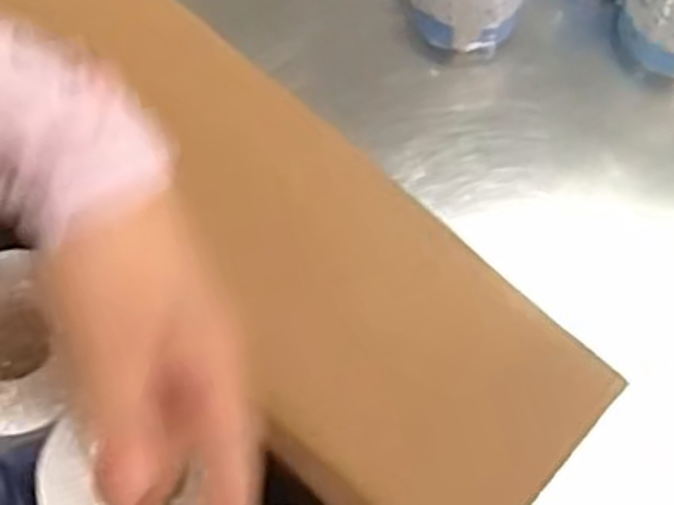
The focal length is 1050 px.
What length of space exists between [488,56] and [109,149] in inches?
22.63

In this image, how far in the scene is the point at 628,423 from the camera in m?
0.839

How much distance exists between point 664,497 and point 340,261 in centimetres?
50.1

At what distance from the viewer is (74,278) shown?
34.0 centimetres

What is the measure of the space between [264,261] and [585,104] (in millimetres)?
525

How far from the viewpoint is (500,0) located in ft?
2.553

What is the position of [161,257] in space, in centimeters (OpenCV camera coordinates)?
(-5.8, 0.1, 35.0)

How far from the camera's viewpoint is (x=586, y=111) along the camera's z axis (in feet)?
2.873

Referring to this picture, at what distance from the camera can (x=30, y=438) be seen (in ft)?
1.759

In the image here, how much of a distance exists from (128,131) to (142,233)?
0.111 ft

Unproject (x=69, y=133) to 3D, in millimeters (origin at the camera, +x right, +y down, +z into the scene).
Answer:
(-85, -38, 334)

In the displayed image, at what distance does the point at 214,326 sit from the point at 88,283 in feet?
0.156

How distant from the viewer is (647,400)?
0.837m

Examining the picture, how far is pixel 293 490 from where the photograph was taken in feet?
1.680

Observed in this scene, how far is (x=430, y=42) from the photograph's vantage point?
2.798ft

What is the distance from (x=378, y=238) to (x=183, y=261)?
0.091 metres

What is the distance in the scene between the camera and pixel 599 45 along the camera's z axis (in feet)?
2.864

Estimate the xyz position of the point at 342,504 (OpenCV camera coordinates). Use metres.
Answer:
(0.003, 0.118, 0.500)
